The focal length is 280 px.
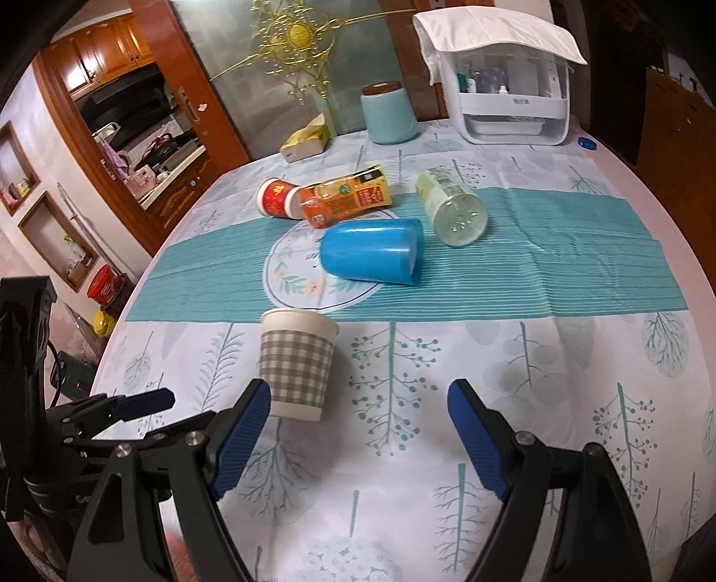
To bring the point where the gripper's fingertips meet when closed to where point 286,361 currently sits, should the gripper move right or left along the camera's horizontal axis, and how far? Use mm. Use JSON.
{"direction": "left", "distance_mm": 57}

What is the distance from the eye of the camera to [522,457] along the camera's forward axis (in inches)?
2.61

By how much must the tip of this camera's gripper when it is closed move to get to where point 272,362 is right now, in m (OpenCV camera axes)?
(-0.069, 0.006, 0.076)

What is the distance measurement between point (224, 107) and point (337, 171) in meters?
0.505

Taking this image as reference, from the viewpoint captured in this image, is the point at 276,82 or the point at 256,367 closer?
the point at 256,367

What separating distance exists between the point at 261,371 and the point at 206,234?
446mm

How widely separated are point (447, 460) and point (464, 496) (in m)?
0.034

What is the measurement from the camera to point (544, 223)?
28.6 centimetres

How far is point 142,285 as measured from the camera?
1.663 feet

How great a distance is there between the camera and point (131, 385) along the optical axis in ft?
1.072

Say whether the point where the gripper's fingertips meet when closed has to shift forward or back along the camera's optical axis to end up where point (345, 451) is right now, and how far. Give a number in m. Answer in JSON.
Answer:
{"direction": "forward", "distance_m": 0.079}

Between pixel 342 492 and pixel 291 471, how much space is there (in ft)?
0.163

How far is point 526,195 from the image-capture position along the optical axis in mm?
324

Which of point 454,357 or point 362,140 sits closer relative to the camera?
point 454,357

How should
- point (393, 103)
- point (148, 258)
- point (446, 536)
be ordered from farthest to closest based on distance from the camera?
point (148, 258)
point (393, 103)
point (446, 536)

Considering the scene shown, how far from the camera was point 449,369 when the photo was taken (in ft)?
0.740

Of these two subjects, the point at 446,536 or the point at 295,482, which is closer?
the point at 446,536

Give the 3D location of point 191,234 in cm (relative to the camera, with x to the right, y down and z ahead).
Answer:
(-40.0, -17.6, 55.2)

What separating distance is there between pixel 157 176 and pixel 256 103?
1.093 metres

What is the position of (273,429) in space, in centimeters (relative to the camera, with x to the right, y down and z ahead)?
(-8.1, 11.5, 23.4)

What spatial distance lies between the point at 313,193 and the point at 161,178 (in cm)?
151.7

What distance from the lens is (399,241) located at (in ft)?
0.817

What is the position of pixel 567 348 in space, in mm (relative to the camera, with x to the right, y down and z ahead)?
(192, 37, 198)

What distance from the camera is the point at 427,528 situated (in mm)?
153

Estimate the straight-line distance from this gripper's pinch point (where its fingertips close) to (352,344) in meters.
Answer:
0.139

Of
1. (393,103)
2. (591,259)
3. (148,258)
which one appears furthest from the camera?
(148,258)

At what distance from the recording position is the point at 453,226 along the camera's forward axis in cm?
28.0
